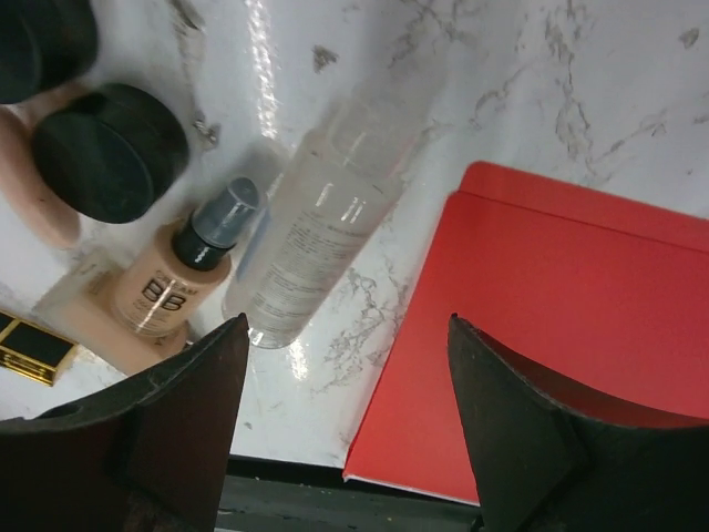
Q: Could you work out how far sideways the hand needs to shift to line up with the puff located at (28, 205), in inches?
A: 4.8 inches to the left
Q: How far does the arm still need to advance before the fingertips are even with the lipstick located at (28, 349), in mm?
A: 52 millimeters
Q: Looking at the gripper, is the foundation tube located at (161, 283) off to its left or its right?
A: left
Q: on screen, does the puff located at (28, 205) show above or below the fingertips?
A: above
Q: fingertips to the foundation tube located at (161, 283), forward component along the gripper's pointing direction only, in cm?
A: 3.4 centimeters
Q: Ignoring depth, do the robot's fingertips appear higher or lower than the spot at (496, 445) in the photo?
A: higher
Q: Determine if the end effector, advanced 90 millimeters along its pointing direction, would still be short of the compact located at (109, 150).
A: no
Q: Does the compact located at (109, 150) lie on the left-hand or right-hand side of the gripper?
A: left
